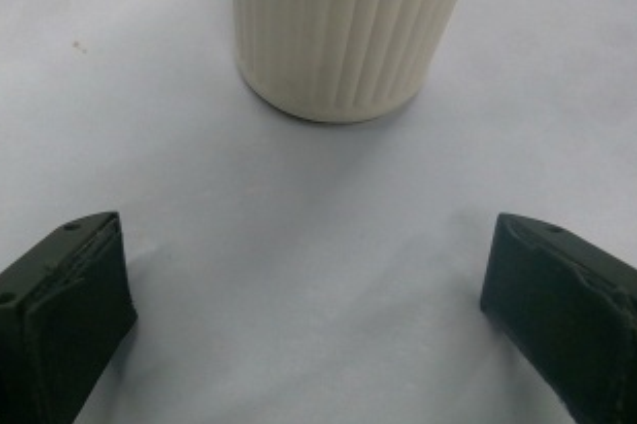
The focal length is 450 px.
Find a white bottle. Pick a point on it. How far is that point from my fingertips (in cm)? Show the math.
Where the fingertips would meet: pixel (318, 253), depth ≈ 11.2 cm
White bottle: pixel (334, 54), depth ≈ 10.3 cm
Ahead = object depth − fingertip depth = 10.3 − 11.2 = -0.9 cm
Right of the fingertips ≈ 0.3 cm
Down from the fingertips ≈ -4.6 cm
Distance = √(ahead² + right² + down²) = √((-0.9)² + 0.3² + (-4.6)²) = 4.7 cm
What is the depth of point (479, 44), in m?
0.14
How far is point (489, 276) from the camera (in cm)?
9.4
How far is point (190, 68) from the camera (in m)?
0.13
